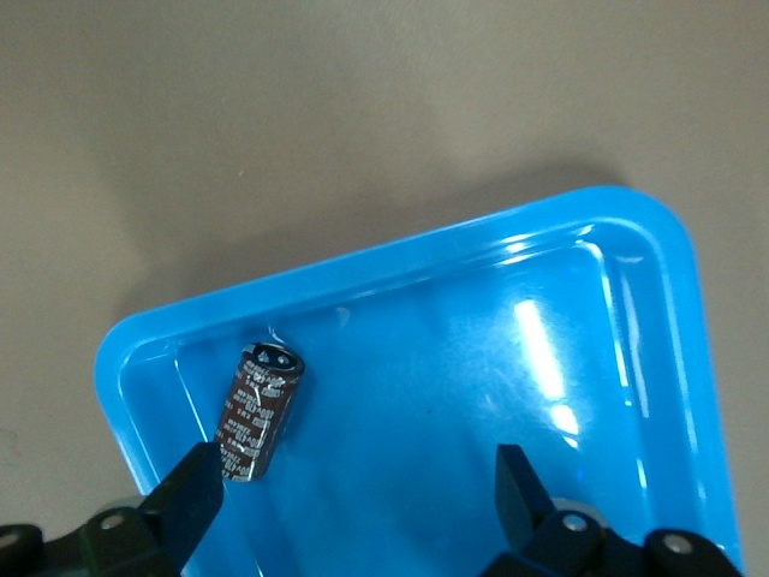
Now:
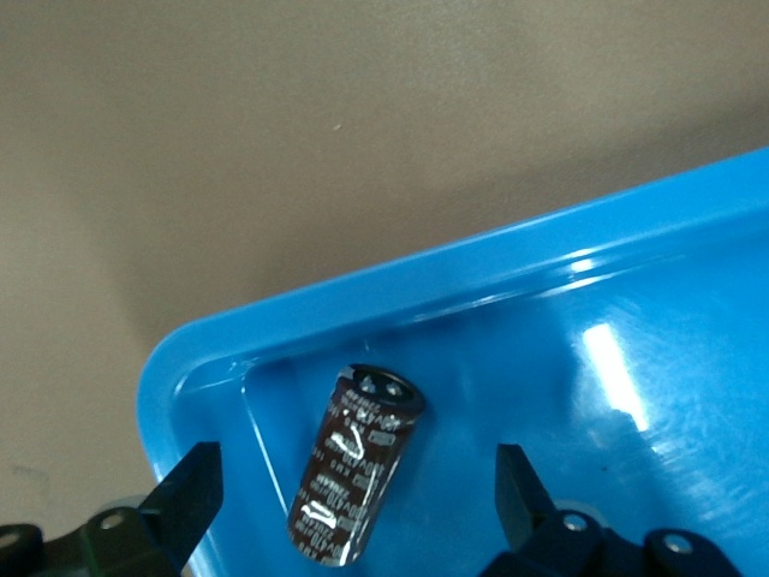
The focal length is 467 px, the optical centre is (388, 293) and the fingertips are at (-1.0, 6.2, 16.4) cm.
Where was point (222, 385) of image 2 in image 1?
[160, 358]
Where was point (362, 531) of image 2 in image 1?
[262, 457]
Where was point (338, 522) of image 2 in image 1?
[243, 451]
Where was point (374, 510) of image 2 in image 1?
[271, 441]
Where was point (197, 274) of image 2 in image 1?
[137, 277]
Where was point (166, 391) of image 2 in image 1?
[116, 363]
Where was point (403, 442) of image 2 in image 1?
[289, 395]
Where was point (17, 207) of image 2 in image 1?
out of view
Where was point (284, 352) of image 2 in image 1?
[205, 335]
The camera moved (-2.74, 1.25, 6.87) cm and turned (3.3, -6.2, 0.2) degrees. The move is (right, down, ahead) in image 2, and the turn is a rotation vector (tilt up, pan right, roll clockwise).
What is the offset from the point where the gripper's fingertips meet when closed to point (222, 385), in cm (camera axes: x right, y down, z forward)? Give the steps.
In image 1: (160, 358)
Lens distortion: small
Corrected for the turn = (160, 358) rotated by (-3.3, 6.2, -0.2) degrees = (218, 383)
Shift in x = 218 - 222 = -4 px, too small to triangulate
Depth by eye ≈ 16.7 cm
Right of the camera = (x - centre x) × depth / focal length = (222 - 388) × 16.7 / 467 = -5.9 cm
Down from the camera = (y - centre y) × depth / focal length = (385 - 293) × 16.7 / 467 = 3.3 cm
Offset = (right, down, depth) - fingertips = (-5.9, 3.3, 16.7) - (-1.0, 6.2, 16.4) = (-4.9, -2.9, 0.3) cm
Between the fingers? no
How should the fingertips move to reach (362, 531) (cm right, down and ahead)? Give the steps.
In image 1: (262, 457)
Lens distortion: small
Corrected for the turn = (262, 457) rotated by (-3.3, 6.2, -0.2) degrees = (313, 484)
Shift in x = 313 - 362 = -49 px
Pixels from centre = 313 - 388 = -75 px
Depth = (focal length × move right - pixels from centre × move ahead) / shift = (467 × (-2.74) - (-75) × 6.87) / (-49) = (-1279.58 - (-515.25)) / (-49) = -764.33 / (-49) = 15.6 cm
Right of the camera = (x - centre x) × depth / focal length = (362 - 388) × 15.6 / 467 = -0.9 cm
Down from the camera = (y - centre y) × depth / focal length = (531 - 293) × 15.6 / 467 = 8.0 cm
Offset = (right, down, depth) - fingertips = (-0.9, 8.0, 15.6) - (-1.0, 6.2, 16.4) = (0.1, 1.8, -0.8) cm
Between the fingers? maybe
